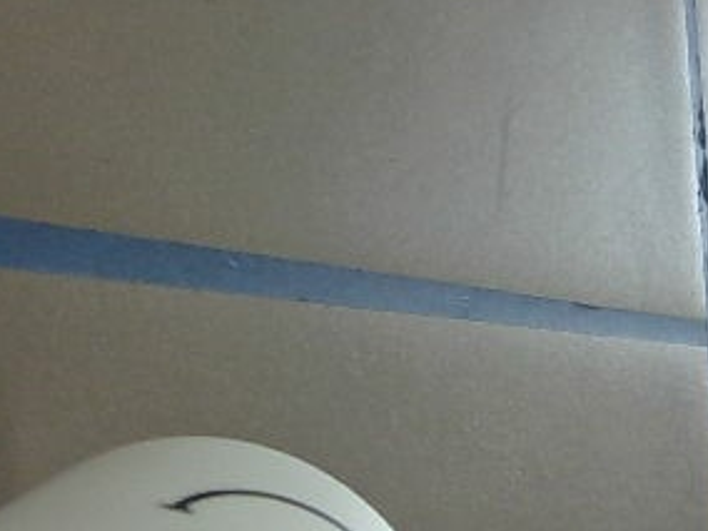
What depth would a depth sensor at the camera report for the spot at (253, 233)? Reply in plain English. Depth: 11 inches.
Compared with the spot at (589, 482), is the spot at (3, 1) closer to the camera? yep
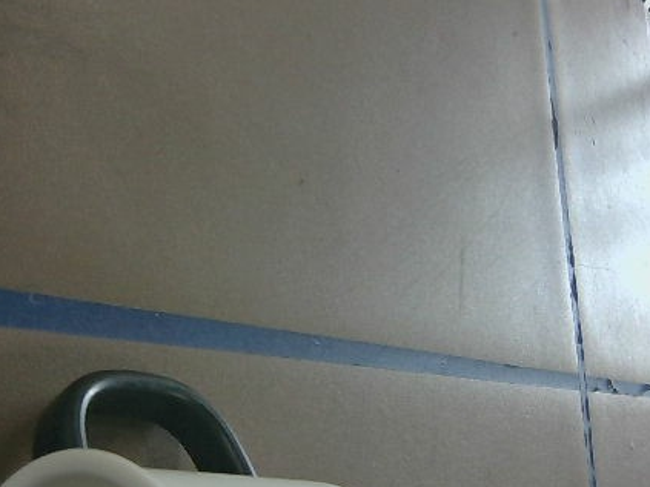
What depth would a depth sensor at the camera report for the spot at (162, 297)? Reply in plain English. Depth: 9 inches.
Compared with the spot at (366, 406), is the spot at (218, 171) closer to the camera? yep
